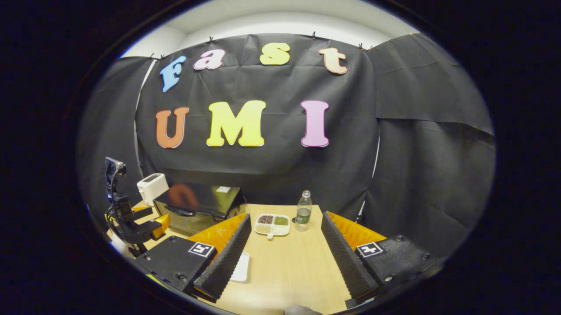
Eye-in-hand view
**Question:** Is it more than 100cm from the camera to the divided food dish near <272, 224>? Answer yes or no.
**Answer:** No

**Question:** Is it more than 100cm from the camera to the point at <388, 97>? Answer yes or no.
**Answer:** No

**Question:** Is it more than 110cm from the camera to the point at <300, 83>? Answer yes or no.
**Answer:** No

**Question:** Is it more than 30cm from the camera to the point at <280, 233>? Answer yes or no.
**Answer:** Yes

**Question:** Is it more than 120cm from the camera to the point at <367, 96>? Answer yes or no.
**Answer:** No

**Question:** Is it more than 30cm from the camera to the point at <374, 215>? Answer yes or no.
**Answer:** Yes

